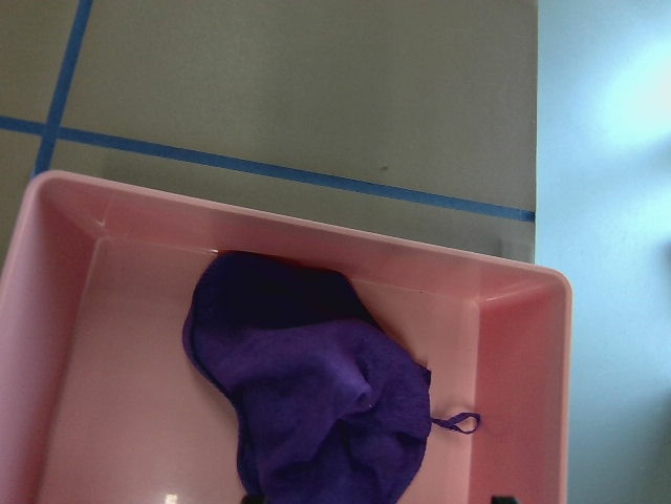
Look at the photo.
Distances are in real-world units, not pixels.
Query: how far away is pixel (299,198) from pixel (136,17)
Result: Around 0.199 m.
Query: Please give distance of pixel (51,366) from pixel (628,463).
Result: Around 1.116 m.
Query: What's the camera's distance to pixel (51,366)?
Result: Around 0.309 m.
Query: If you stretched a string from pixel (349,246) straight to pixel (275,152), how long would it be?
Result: Around 0.131 m.
